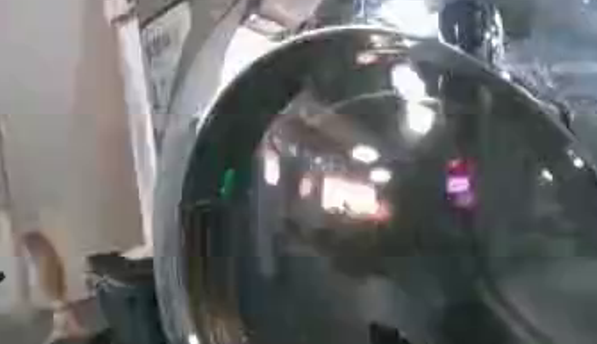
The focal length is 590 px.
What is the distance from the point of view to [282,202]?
1.907 ft

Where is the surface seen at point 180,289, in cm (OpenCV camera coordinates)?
(-12.5, 12.4, 60.7)

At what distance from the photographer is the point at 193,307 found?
0.608 m

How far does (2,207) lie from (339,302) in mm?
1420

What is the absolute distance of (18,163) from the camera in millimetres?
1675

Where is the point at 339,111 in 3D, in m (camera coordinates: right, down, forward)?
(0.033, -0.051, 0.517)

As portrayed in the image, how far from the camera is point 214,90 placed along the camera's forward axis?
1.836 ft

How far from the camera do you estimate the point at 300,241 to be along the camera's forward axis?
577 mm

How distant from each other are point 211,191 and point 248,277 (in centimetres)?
9.7

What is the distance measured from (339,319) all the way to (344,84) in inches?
8.54

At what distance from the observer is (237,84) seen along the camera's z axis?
50.8cm

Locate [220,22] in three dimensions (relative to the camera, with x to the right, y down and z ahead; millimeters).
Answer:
(-72, -135, 534)

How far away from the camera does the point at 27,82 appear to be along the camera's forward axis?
1.663 meters

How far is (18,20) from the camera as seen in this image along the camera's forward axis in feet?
5.267

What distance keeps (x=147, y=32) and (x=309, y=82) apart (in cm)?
26.0

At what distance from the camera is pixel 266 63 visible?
1.603 ft

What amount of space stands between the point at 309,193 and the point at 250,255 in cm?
10.1
